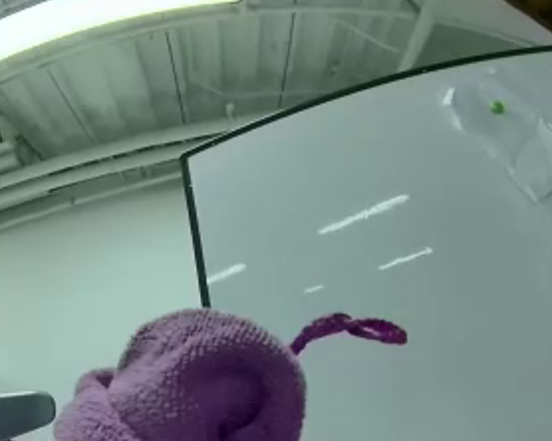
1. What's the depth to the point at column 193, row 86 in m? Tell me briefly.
The point at column 193, row 86 has a depth from the camera of 1.97m.
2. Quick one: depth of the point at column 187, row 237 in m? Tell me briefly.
The distance from the camera to the point at column 187, row 237 is 2.08m.
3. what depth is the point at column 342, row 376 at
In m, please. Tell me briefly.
The point at column 342, row 376 is at a depth of 0.53m.
